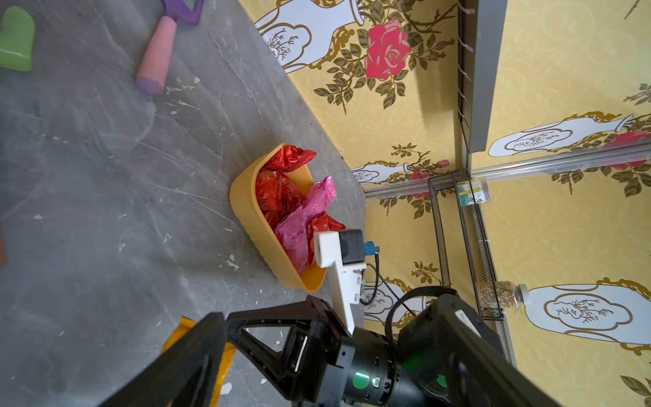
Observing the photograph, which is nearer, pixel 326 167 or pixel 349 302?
pixel 349 302

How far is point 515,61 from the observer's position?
0.52 m

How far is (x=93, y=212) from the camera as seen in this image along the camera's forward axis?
0.698 feet

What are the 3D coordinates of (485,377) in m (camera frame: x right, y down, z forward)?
(0.045, 0.048, 0.064)

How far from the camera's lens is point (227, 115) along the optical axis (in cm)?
37.3

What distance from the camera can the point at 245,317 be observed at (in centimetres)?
19.7

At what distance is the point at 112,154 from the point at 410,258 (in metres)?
0.86

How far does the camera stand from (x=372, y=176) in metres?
0.95

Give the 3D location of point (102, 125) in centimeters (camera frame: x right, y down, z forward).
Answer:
(-22.5, -6.8, 22.8)

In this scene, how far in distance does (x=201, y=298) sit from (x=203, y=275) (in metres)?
0.03

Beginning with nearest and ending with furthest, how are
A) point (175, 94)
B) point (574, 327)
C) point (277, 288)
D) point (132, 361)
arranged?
point (132, 361) < point (175, 94) < point (277, 288) < point (574, 327)

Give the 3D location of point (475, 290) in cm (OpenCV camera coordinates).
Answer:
(41.6, 24.3, 63.7)

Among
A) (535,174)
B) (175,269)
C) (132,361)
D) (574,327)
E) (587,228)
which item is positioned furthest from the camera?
(535,174)

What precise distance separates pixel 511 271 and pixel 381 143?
55.4cm

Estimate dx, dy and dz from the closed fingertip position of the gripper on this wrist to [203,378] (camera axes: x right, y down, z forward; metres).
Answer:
(-0.047, 0.014, -0.009)

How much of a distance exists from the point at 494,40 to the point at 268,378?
493mm

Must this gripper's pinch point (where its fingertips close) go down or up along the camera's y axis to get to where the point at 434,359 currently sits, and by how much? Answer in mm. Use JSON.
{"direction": "down", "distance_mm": 70}

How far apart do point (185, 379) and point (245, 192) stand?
26.3cm

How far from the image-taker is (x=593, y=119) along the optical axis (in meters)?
0.64

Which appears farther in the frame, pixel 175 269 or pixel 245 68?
pixel 245 68

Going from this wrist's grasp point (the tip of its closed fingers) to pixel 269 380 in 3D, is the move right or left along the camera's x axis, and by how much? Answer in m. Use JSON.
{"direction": "left", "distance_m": 0.048}

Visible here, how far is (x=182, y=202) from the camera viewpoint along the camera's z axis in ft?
0.94

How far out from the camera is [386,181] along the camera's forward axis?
3.212ft

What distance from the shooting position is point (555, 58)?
51.0 centimetres

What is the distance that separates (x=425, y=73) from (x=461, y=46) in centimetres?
11.6

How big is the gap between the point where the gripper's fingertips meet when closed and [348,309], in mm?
129

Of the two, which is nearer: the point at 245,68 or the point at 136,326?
the point at 136,326
